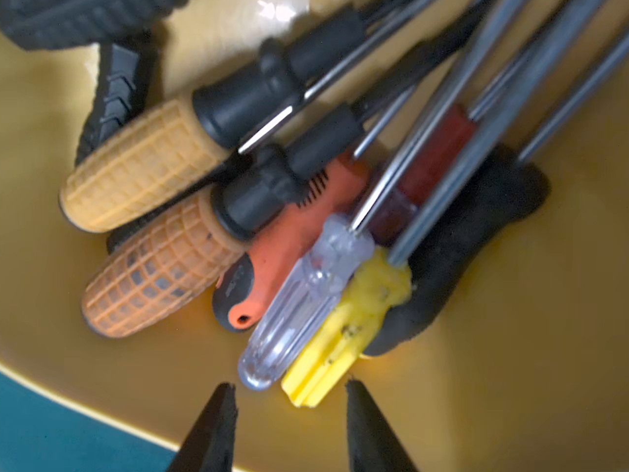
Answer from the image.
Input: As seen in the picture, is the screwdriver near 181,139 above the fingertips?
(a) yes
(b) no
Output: a
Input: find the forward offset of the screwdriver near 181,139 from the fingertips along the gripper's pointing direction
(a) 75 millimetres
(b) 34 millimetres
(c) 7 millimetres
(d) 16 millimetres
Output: b
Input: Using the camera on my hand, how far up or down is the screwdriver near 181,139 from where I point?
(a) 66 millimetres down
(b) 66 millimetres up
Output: b
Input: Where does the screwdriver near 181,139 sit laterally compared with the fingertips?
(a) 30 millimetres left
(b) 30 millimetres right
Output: a
